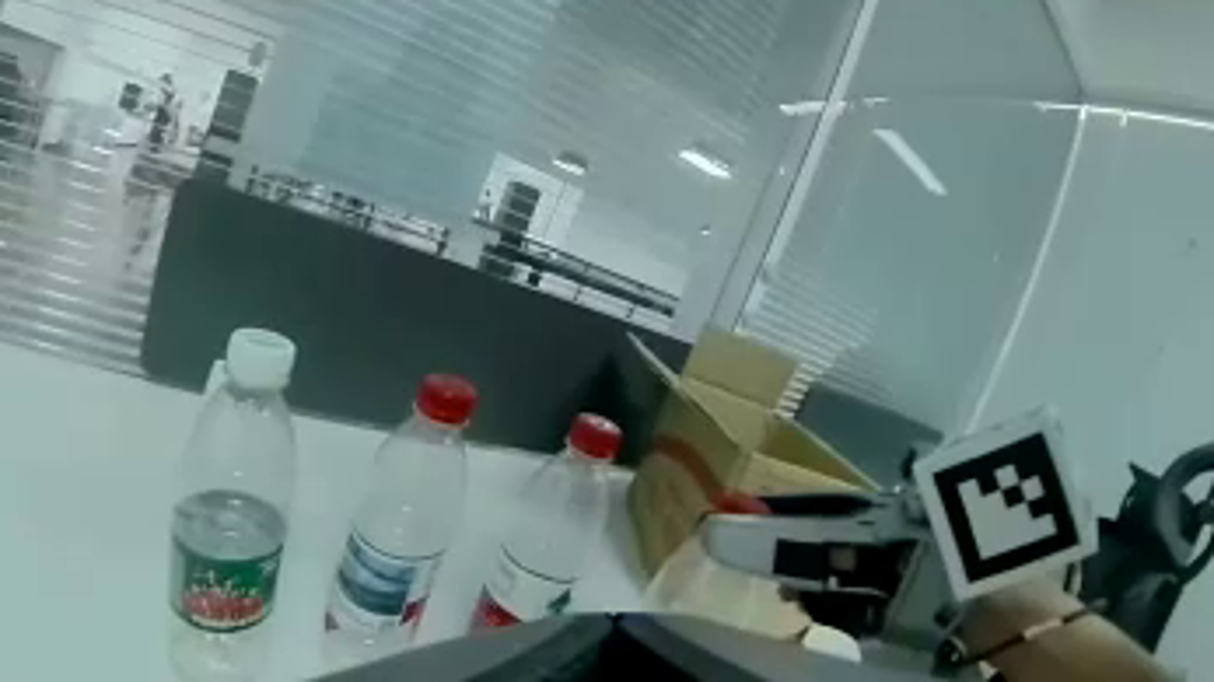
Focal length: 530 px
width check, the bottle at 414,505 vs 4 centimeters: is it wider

Yes

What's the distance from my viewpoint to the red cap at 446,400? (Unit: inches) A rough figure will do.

Somewhere near 11 inches.

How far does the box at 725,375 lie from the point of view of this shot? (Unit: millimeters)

The depth is 788 millimeters.

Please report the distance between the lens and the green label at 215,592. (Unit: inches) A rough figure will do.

Approximately 9 inches.

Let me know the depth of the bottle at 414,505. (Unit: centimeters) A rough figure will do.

The camera is 28 centimeters from the bottle at 414,505.

